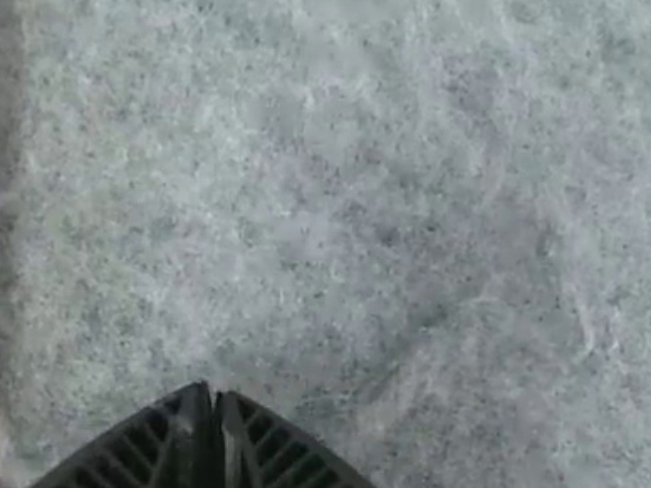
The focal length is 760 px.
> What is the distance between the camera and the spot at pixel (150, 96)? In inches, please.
Close to 6 inches.
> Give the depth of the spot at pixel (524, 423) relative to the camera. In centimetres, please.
It's roughly 18 centimetres from the lens.
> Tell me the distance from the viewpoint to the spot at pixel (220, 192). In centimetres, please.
It's about 16 centimetres away.
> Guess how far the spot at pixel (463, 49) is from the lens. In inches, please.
Looks like 7 inches.
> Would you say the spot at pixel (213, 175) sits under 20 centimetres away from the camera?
Yes
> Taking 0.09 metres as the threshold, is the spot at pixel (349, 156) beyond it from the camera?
Yes
